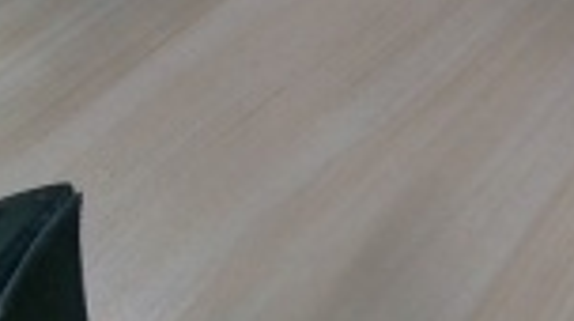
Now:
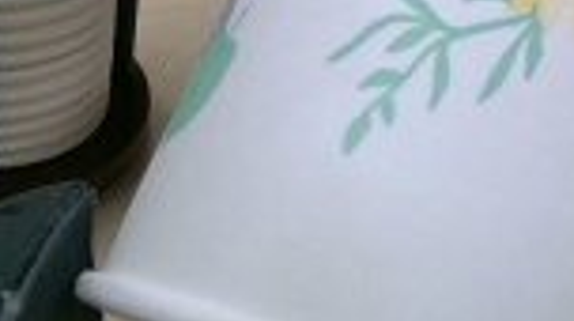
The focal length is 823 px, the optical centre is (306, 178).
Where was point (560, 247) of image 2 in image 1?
out of view
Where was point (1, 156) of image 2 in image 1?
out of view
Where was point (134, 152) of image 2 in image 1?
out of view
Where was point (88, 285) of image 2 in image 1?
on the gripper
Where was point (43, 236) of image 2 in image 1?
on the gripper
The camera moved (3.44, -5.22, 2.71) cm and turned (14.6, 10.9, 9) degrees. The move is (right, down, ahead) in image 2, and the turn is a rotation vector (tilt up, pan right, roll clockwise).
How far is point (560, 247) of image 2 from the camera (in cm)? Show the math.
Same point in image 1: out of view, so can't triangulate
Estimated depth ≈ 7.1 cm
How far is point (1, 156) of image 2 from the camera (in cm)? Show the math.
Same point in image 1: out of view, so can't triangulate
Estimated depth ≈ 21.4 cm
